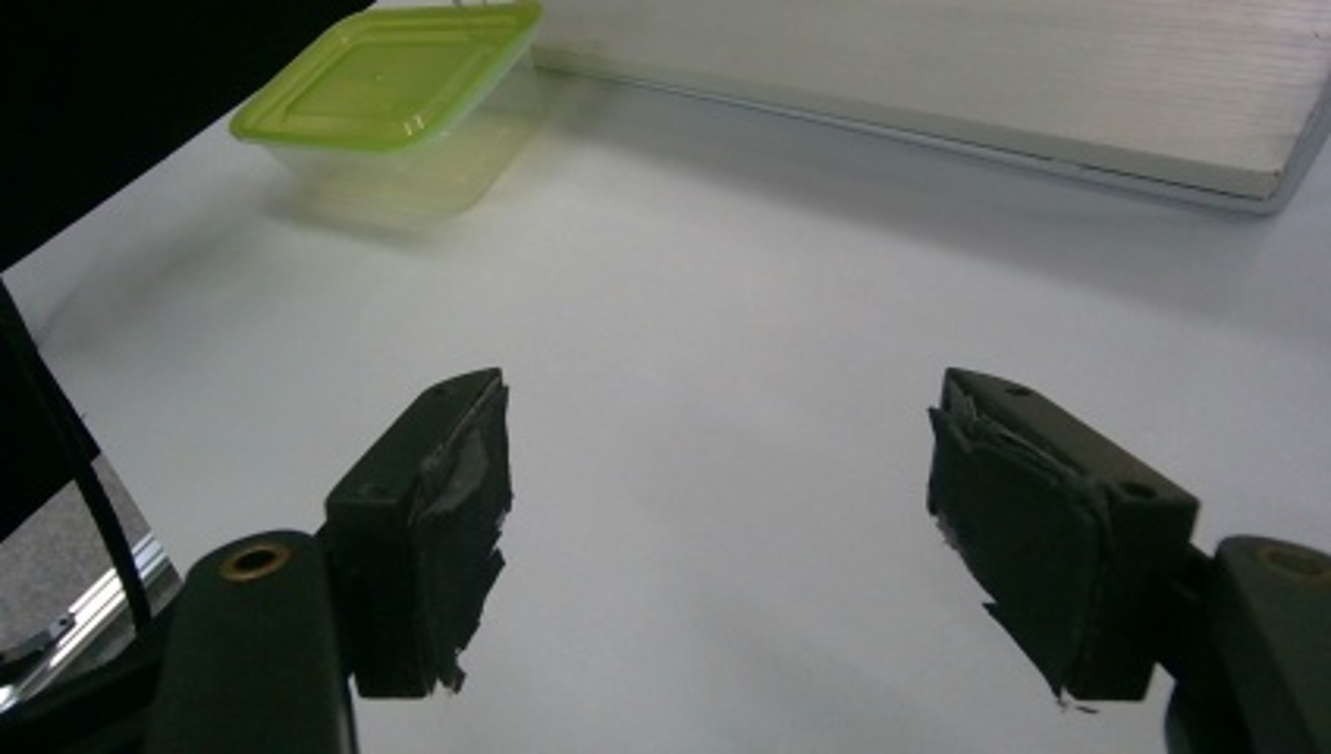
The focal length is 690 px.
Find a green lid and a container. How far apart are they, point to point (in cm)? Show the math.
Green lid: pixel (390, 76), depth ≈ 33.4 cm
Container: pixel (393, 117), depth ≈ 30.4 cm
Offset across the image ≈ 3.4 cm
Depth offset = 33.4 - 30.4 = 3.0 cm
Straight-line distance = √(offset across the image² + depth offset²) = √(3.4² + 3.0²) = 4.5 cm
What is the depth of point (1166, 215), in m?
0.216
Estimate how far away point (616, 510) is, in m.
0.214
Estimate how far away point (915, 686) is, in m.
0.164
